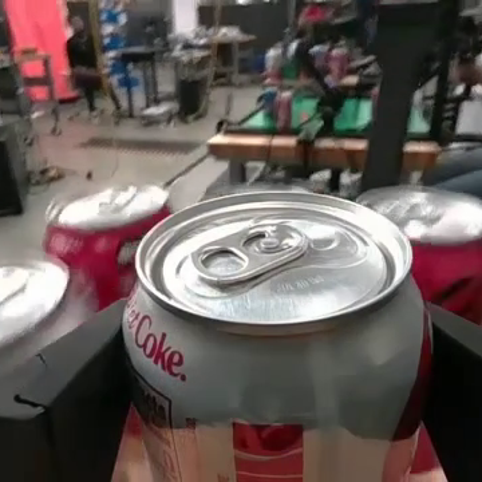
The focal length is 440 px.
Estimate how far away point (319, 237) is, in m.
0.090
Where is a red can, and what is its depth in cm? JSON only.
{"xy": [449, 222], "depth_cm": 16.7}
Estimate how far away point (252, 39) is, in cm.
566.6
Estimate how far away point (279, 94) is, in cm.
173.9
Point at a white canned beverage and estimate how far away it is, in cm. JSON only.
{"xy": [276, 323], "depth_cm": 6.9}
